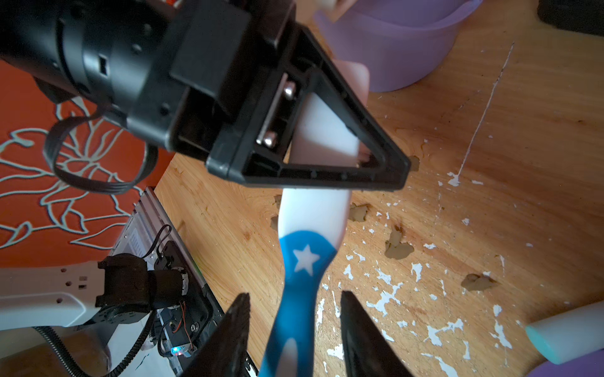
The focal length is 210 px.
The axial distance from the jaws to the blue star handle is 0.4 inches.
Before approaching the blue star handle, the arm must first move 0.2 inches to the right and 0.7 inches up.
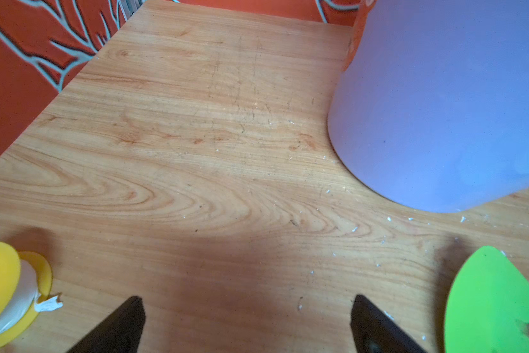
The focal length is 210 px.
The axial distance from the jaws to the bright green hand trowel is 1.3 inches.
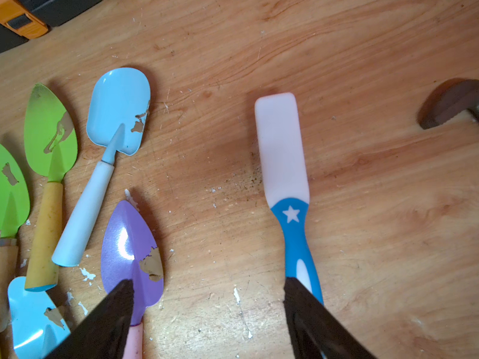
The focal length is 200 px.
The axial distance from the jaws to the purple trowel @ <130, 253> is 3.6 inches.
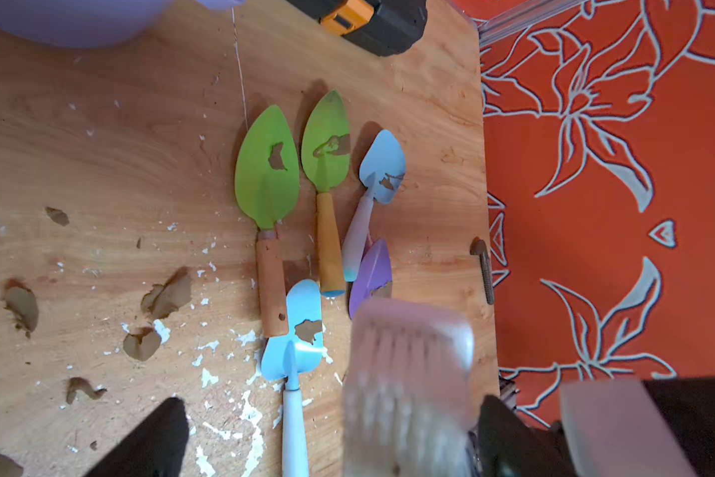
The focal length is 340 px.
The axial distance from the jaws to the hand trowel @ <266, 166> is 9.7 inches.
